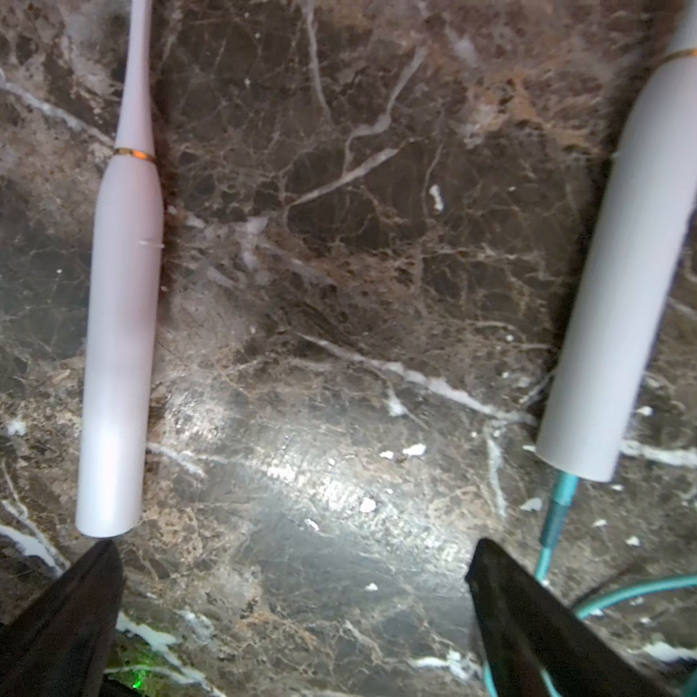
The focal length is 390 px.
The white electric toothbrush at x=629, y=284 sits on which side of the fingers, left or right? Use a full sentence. To center on the white electric toothbrush at x=629, y=284, the arm must translate right.
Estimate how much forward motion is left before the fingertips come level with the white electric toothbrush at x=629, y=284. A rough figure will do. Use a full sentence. In the gripper's forward direction, the gap from the tips to the white electric toothbrush at x=629, y=284 measures 6cm.
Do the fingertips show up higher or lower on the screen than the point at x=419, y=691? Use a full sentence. The fingertips are higher in the frame.
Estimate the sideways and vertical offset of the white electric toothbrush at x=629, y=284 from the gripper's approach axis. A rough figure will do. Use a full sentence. Aligning the claw with the white electric toothbrush at x=629, y=284 in the tool frame takes 11cm right and 4cm up.
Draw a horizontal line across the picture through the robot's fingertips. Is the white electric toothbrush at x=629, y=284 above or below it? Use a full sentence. The white electric toothbrush at x=629, y=284 appears above the robot's fingertips in the picture.
